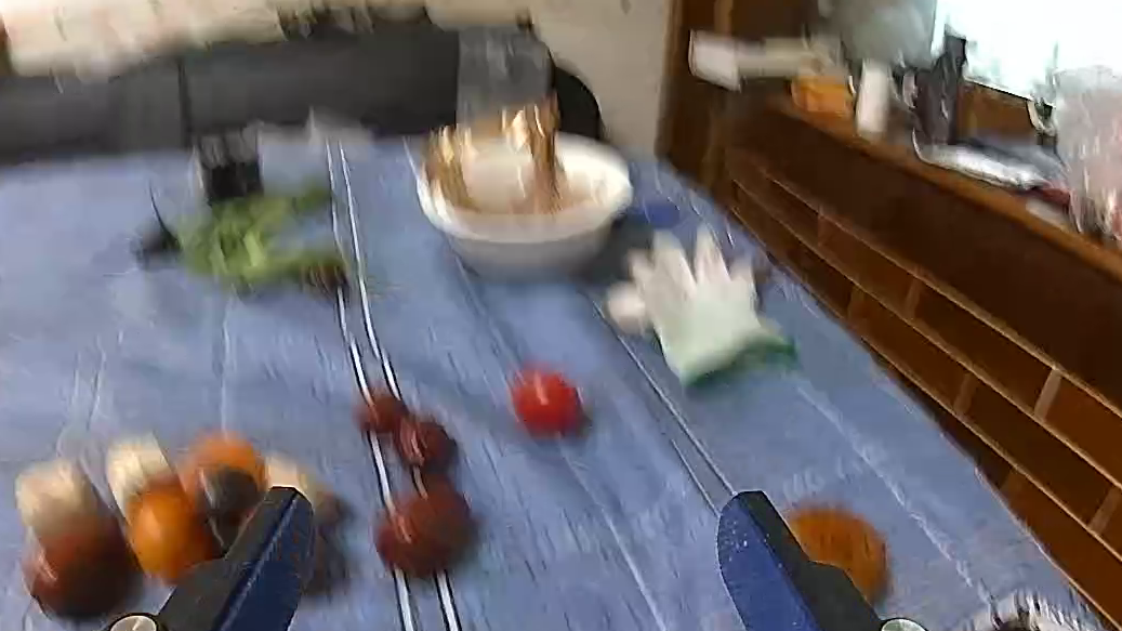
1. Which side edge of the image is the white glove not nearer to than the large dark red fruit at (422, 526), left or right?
left
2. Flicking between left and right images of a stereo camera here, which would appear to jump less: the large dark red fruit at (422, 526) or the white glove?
the white glove
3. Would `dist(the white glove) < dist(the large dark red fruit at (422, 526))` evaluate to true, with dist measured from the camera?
no
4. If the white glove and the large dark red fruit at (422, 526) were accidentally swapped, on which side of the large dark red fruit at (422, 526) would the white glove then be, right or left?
left
